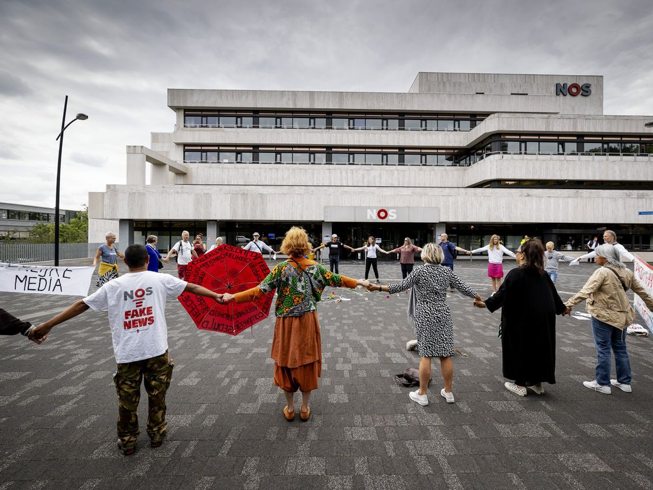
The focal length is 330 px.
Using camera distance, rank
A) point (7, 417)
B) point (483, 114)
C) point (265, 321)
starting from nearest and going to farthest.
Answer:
point (7, 417) → point (265, 321) → point (483, 114)

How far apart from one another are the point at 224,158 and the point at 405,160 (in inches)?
763

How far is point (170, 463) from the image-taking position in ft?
10.0

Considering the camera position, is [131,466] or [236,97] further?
[236,97]

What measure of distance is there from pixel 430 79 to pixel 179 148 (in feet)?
95.5

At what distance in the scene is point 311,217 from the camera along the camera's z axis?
27.2 m

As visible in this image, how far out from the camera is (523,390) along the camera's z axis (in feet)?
13.8

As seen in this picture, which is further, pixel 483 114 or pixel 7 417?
pixel 483 114

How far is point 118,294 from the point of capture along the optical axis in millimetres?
3158

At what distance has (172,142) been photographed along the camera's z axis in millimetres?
35364

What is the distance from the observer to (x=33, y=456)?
126 inches

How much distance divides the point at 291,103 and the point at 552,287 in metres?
36.2

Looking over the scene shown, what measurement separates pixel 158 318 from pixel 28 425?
2.08 m

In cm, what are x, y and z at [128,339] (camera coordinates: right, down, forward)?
(-186, 89, 313)

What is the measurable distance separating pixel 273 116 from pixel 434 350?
3661 centimetres

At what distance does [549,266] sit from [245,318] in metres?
10.1

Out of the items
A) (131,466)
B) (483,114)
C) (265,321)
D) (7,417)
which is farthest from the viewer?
(483,114)

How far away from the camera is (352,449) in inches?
127

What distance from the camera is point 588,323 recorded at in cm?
771

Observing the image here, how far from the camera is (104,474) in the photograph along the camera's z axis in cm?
293

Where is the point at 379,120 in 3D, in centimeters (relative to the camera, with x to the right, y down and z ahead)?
(592, -1390, 3628)

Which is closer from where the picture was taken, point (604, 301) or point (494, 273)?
point (604, 301)

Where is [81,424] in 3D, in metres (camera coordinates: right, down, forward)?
(-2.72, 1.99, 3.71)
